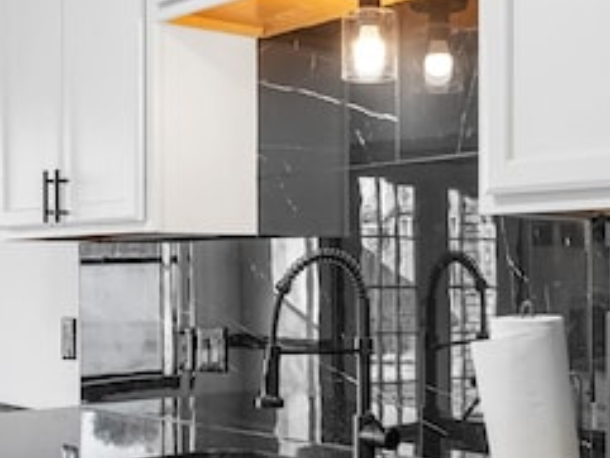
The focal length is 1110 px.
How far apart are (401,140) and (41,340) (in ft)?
5.76

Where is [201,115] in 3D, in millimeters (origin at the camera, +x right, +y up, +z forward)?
(-240, 260, 2586)

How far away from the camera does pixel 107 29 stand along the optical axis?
2.62m

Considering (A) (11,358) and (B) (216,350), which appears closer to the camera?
(B) (216,350)

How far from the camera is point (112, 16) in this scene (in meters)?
2.60

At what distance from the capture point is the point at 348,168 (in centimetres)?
248

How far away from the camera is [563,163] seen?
5.27 feet

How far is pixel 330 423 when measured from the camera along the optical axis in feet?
8.16

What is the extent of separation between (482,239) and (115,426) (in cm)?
115

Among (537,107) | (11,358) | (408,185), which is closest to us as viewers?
(537,107)

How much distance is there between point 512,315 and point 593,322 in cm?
19

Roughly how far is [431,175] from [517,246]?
28cm

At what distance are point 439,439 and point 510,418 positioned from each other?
20.1 inches

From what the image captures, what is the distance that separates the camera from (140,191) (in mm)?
2541

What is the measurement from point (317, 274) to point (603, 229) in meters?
0.79

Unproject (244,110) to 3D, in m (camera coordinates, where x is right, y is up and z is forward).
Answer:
(-0.15, 0.28, 2.68)

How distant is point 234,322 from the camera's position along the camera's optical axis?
2.79 meters

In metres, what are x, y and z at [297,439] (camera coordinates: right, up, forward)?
(-0.02, -0.49, 2.55)

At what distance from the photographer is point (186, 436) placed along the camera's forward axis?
2.65 m

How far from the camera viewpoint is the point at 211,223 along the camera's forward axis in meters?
2.61

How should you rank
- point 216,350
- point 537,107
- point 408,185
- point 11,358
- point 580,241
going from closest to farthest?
point 537,107, point 580,241, point 408,185, point 216,350, point 11,358

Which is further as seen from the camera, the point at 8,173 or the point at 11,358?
the point at 11,358

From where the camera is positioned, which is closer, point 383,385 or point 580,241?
point 580,241
